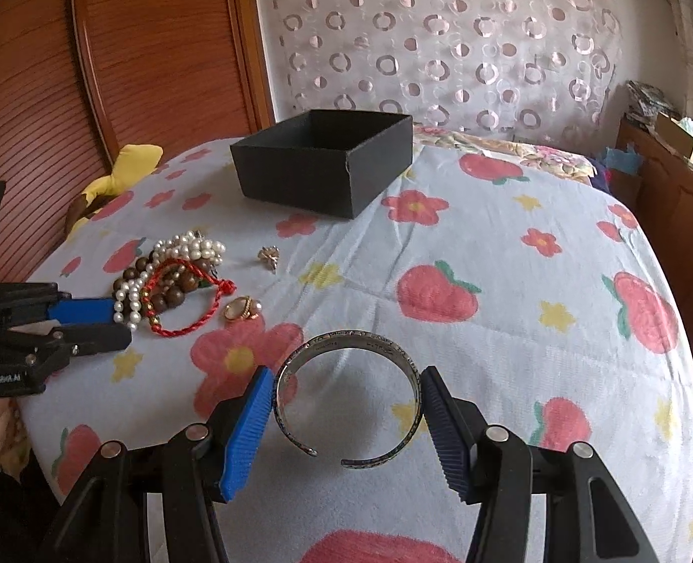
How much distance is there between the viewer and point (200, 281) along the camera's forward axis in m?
0.191

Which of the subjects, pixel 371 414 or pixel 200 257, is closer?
pixel 371 414

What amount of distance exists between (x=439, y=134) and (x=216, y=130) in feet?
3.046

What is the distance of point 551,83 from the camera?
1282 millimetres

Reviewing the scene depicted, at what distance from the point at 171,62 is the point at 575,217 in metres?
1.194

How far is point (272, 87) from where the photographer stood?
6.504 feet

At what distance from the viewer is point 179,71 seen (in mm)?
784

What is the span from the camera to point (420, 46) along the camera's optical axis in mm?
1474

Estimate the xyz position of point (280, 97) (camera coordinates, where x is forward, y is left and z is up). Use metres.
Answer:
(2.028, 0.504, 1.420)

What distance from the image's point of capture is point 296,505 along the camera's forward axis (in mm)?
98

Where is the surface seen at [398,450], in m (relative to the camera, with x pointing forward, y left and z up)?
(0.106, -0.020, -0.065)

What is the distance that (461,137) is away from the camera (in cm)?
114.7

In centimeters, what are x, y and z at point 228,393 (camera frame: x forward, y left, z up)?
(13.8, 5.9, -5.5)

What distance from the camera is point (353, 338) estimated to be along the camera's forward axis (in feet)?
0.424

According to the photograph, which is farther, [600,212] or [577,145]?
[577,145]

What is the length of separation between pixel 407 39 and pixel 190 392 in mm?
2117

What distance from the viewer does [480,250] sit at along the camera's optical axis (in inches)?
7.93

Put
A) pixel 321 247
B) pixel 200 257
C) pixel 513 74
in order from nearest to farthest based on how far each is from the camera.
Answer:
pixel 200 257, pixel 321 247, pixel 513 74

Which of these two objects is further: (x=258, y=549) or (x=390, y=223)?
(x=390, y=223)

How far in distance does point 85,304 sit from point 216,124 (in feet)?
3.810

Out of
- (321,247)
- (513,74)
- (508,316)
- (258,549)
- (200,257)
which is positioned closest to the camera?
(258,549)

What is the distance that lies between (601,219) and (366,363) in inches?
11.05

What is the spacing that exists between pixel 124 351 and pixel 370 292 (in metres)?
0.165
